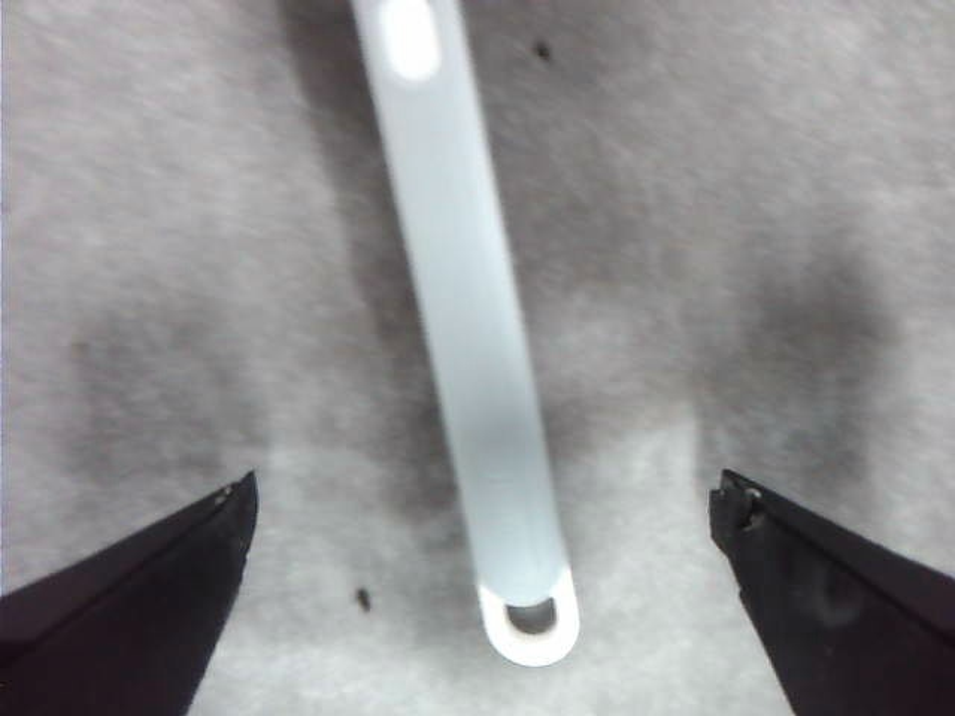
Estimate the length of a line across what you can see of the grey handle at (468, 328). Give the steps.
Physical span ~ 1.9 cm
Endpoints: (426, 338), (521, 317)
Apparent span = sqrt((521 - 426)**2 + (338 - 317)**2) = 97 px
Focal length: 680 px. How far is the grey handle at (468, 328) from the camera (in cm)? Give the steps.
Depth = focal length * physical span / apparent span = 680 * 1.9 / 97 = 13.3 cm
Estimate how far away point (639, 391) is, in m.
0.145
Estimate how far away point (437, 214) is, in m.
0.128
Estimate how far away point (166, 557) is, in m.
0.099
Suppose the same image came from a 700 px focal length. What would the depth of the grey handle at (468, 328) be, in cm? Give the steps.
Depth = focal length * physical span / apparent span = 700 * 1.9 / 97 = 13.7 cm
